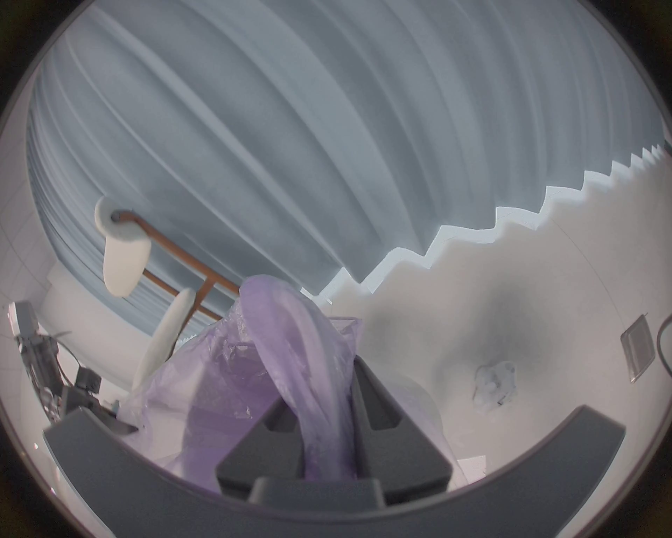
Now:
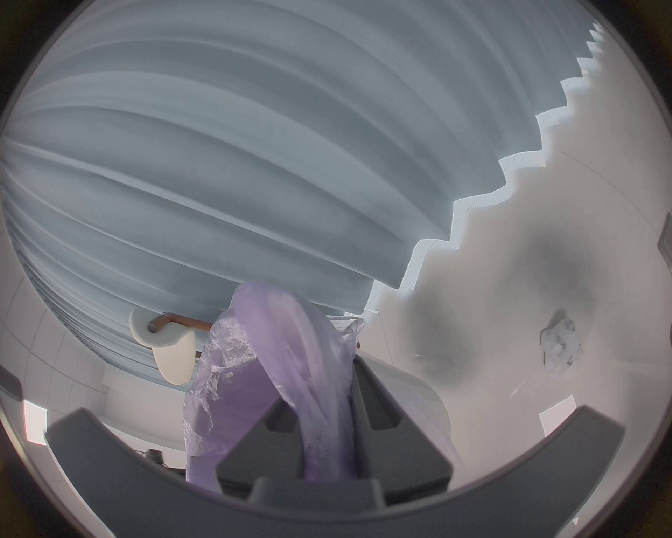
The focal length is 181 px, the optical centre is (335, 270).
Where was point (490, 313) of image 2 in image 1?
[436, 335]
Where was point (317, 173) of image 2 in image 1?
[332, 142]
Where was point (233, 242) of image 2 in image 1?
[226, 172]
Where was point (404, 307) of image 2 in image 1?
[358, 305]
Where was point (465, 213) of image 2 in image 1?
[447, 240]
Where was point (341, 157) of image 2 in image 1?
[360, 133]
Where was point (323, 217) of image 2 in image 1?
[319, 183]
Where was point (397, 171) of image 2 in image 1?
[402, 171]
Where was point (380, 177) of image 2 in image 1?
[386, 168]
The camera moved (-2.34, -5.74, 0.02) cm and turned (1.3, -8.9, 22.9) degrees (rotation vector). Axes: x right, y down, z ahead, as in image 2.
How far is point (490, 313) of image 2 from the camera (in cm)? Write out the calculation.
In image 1: (436, 335)
Lens distortion: too large to triangulate
Depth by eye ≈ 34.4 cm
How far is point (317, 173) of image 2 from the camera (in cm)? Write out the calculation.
In image 1: (332, 142)
Lens distortion: too large to triangulate
Depth by eye ≈ 38.3 cm
